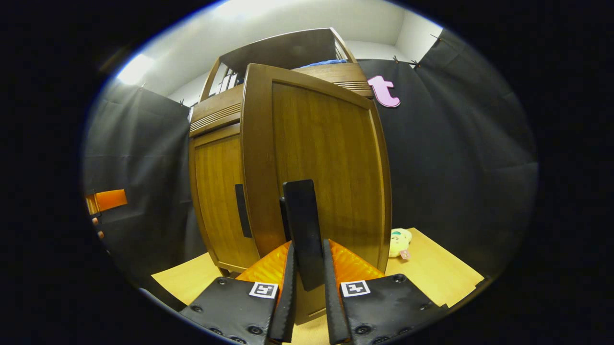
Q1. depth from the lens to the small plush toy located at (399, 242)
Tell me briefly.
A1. That's 53.3 centimetres.

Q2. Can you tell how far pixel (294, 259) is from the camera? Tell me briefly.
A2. Its depth is about 10.9 centimetres.

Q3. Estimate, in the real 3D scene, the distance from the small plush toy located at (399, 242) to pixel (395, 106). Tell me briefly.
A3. About 89.1 centimetres apart.

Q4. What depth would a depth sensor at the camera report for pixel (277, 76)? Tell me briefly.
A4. It's about 16.0 centimetres away.

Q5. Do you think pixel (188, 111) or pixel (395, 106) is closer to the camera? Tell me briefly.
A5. Pretty sure it's pixel (395, 106).

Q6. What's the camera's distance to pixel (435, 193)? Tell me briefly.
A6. It's roughly 71.2 centimetres from the lens.

